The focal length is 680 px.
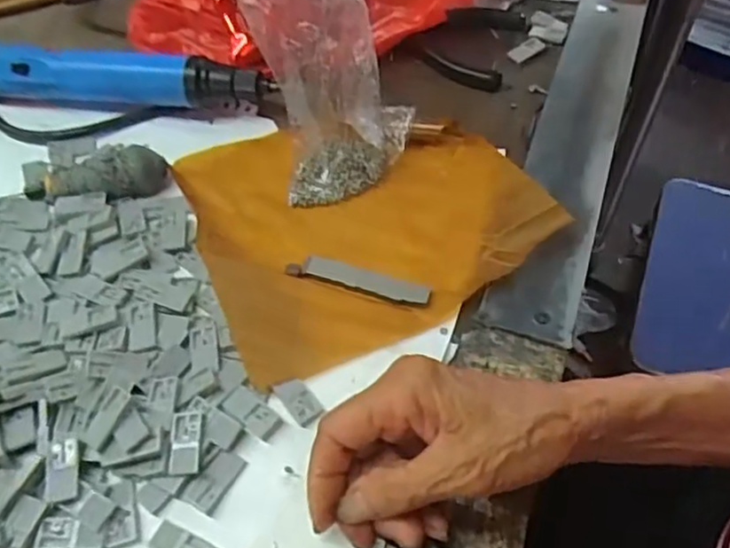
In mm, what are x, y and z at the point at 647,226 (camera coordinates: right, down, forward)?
(551, -92, 1305)

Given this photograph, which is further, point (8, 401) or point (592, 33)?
point (592, 33)

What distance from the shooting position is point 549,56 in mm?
507

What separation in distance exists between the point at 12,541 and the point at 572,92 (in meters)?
0.422

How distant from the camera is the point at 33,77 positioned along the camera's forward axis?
0.471m

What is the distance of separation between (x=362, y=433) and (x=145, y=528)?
0.359ft

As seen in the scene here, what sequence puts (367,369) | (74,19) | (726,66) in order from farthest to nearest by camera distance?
(726,66) → (74,19) → (367,369)

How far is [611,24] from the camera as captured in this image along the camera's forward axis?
1.700 feet

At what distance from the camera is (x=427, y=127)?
1.444 feet

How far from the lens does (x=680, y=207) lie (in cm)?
112.5

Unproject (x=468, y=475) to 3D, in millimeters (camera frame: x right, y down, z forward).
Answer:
(39, 77, 259)

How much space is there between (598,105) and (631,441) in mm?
262

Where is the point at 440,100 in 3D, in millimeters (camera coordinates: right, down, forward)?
(55, -126, 492)

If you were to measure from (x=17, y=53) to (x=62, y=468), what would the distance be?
1.014 ft

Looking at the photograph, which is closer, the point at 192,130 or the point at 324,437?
the point at 324,437

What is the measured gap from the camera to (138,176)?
41.9 centimetres

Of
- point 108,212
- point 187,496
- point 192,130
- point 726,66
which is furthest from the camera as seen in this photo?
point 726,66

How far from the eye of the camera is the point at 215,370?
342mm

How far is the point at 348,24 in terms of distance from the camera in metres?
0.425

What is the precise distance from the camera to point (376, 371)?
13.62 inches

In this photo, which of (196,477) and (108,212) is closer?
(196,477)

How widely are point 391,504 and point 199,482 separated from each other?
95 mm

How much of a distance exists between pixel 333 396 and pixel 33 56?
0.327m
